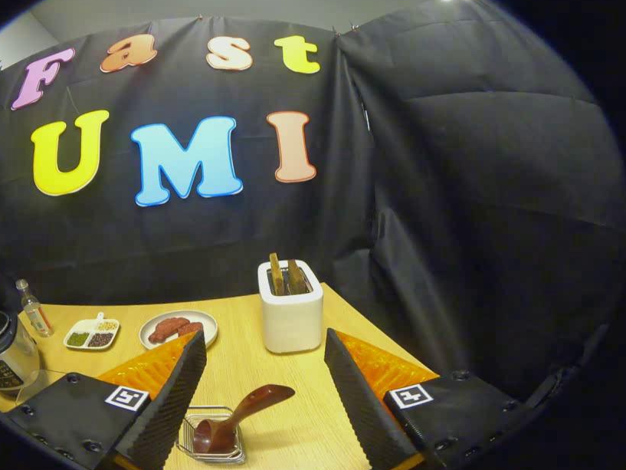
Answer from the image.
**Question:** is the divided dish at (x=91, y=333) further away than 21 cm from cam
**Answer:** Yes.

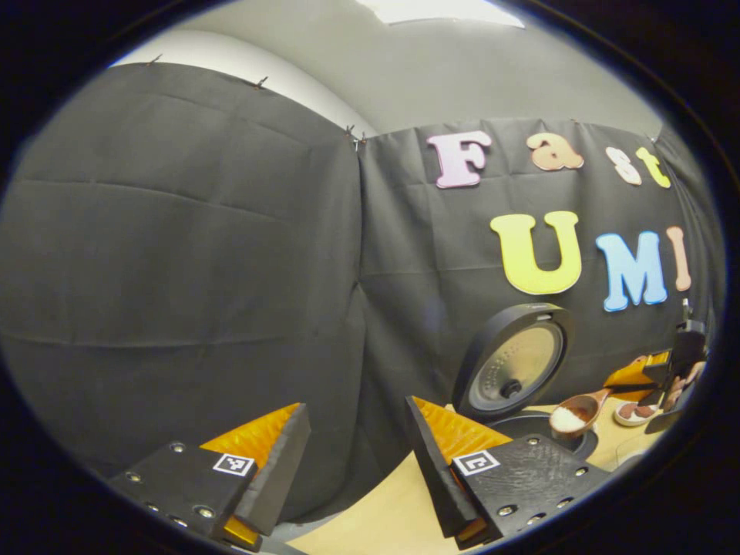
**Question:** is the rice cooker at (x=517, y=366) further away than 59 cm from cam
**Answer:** No.

